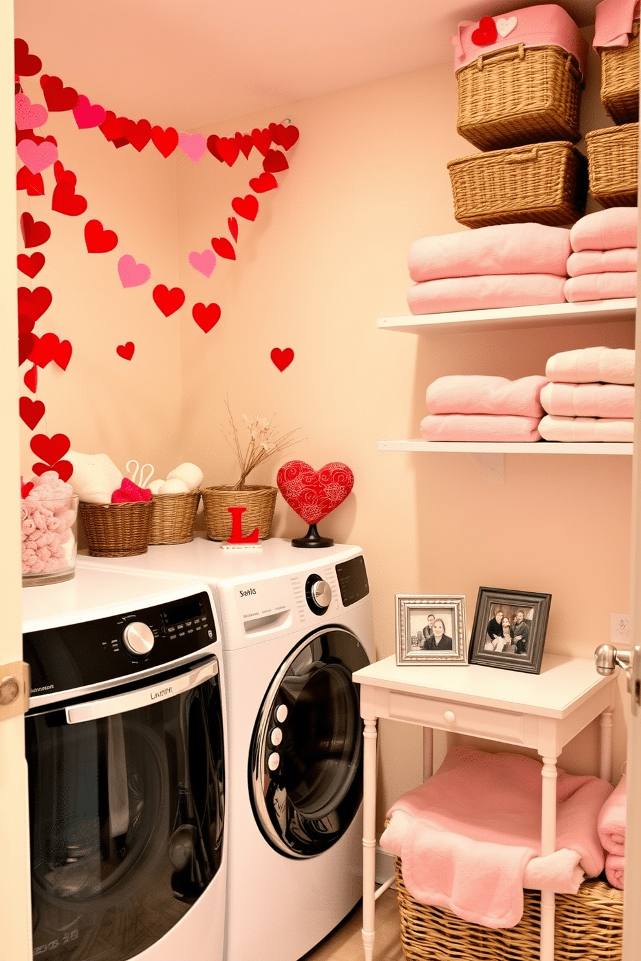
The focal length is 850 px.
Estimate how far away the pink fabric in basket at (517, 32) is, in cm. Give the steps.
Endpoints: (450, 39), (586, 45)
True size ≈ 32.4 cm
Apparent size = √((586 - 450)² + (45 - 39)²) = 136 px
Depth = focal length · true size / apparent size = 850 · 32.4 / 136 = 202.5 cm
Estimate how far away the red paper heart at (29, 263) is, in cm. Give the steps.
Endpoints: (17, 260), (45, 260)
True size ≈ 7.1 cm
Apparent size = 45 - 17 = 28 px
Depth = focal length · true size / apparent size = 850 · 7.1 / 28 = 215.5 cm
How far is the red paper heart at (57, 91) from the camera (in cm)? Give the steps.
Endpoints: (43, 93), (77, 93)
True size ≈ 8.4 cm
Apparent size = 77 - 43 = 34 px
Depth = focal length · true size / apparent size = 850 · 8.4 / 34 = 210.0 cm
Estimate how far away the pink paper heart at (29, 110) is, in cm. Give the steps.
Endpoints: (23, 92), (23, 130)
True size ≈ 8.7 cm
Apparent size = 130 - 92 = 38 px
Depth = focal length · true size / apparent size = 850 · 8.7 / 38 = 194.6 cm
